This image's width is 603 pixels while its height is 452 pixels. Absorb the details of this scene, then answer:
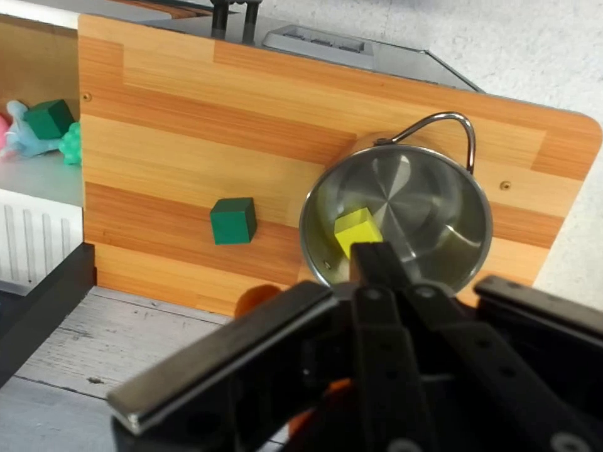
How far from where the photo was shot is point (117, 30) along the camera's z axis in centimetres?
33.7

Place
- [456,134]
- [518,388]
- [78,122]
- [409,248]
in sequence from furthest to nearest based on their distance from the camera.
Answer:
[78,122], [409,248], [456,134], [518,388]

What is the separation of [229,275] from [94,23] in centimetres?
22.5

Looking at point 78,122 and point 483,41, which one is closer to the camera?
point 78,122

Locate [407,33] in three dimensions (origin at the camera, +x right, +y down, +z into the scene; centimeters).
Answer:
(18.1, -32.8, 78.3)

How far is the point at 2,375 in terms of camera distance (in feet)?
1.063

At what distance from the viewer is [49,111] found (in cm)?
44.3

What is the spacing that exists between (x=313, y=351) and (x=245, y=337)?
0.023 m

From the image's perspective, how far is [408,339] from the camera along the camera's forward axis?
99 millimetres

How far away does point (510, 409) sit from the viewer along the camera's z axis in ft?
0.250

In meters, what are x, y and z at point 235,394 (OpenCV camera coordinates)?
(-0.013, 0.034, 0.093)

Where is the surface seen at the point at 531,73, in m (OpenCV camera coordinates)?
(0.390, -0.260, 0.779)

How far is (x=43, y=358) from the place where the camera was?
0.354 meters

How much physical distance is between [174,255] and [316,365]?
12.40 inches

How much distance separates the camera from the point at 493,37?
765 millimetres

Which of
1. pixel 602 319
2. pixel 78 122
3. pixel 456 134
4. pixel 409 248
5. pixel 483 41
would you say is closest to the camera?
pixel 602 319

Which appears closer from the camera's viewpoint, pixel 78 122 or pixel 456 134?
pixel 456 134

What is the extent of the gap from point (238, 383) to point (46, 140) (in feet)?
1.497

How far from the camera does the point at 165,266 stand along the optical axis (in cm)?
42.0

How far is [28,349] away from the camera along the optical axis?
34.9 centimetres

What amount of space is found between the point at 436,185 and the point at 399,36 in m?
0.545

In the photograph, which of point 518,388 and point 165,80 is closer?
point 518,388

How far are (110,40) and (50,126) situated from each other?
6.11 inches
